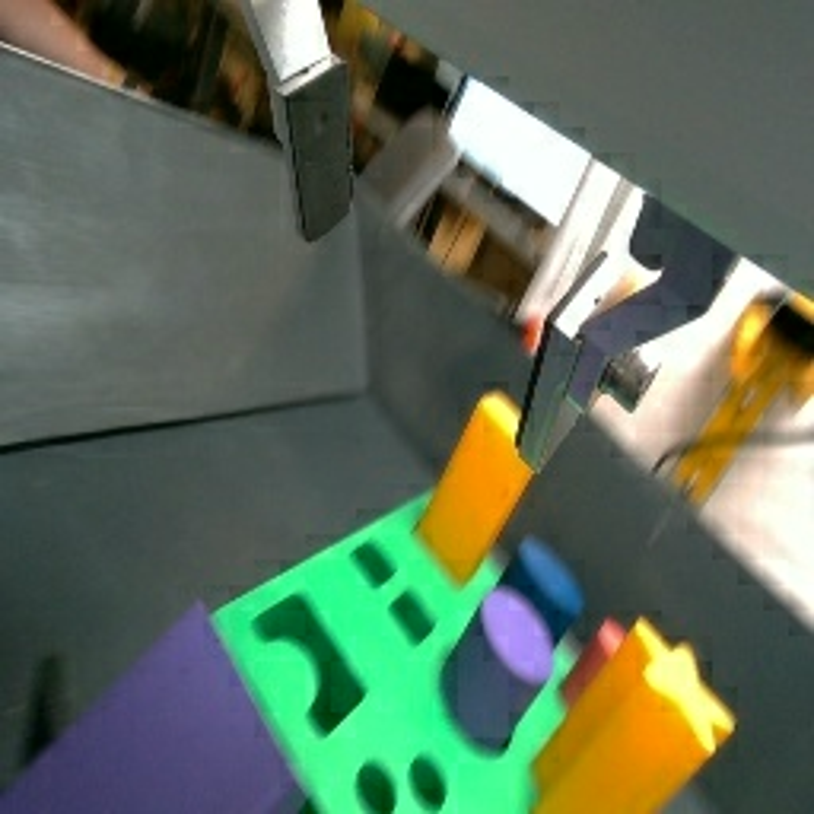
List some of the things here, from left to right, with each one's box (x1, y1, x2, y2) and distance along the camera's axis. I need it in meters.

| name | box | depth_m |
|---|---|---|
| green shape sorter board | [213, 496, 572, 814] | 0.285 |
| yellow rectangular block | [417, 391, 534, 582] | 0.355 |
| purple cylinder block | [442, 588, 553, 750] | 0.271 |
| yellow rectangular block | [534, 645, 735, 814] | 0.229 |
| red block | [560, 617, 626, 706] | 0.336 |

